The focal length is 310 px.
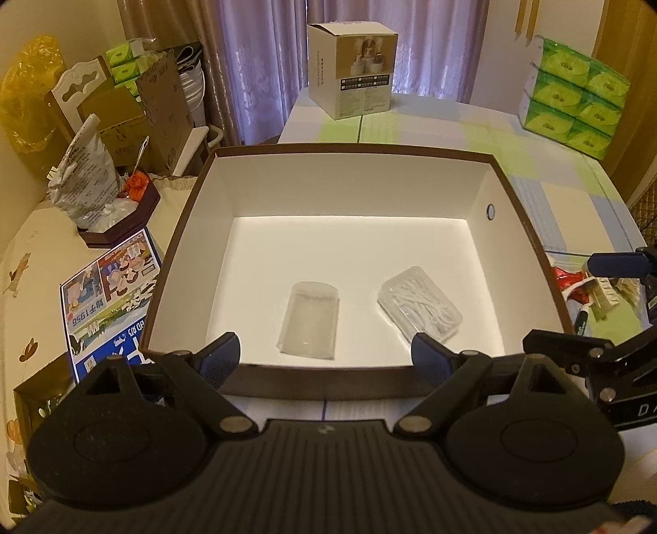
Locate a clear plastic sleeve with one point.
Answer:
[308,318]

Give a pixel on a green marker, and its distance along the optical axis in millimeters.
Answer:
[582, 324], 299 millimeters

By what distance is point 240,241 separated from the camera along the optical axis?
0.383m

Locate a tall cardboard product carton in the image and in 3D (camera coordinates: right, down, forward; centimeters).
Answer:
(353,70), at (4.6, -34.1, 46.3)

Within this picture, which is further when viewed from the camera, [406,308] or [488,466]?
[406,308]

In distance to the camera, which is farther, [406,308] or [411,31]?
[411,31]

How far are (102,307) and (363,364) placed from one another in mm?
405

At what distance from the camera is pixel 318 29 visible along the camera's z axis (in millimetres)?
427

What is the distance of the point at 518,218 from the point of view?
0.274 metres

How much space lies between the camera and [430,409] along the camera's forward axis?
65 mm

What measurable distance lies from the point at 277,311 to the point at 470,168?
28.2 cm

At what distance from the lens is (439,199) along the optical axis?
14.77 inches

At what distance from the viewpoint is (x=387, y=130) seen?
0.524 m

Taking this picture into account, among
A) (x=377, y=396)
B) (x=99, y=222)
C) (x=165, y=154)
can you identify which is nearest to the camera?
(x=377, y=396)

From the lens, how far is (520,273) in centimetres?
27.4

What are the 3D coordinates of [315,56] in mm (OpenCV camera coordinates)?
(-22, -397, 490)

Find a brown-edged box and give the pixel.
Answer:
[181, 229]

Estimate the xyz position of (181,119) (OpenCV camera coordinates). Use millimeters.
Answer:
(-480, -479, 852)

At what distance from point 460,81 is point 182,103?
4.043 feet

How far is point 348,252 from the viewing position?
1.216 feet

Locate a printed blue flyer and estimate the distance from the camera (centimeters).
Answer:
(109,295), 40.1 centimeters

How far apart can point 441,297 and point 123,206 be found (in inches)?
34.11

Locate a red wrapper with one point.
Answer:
(569, 281)
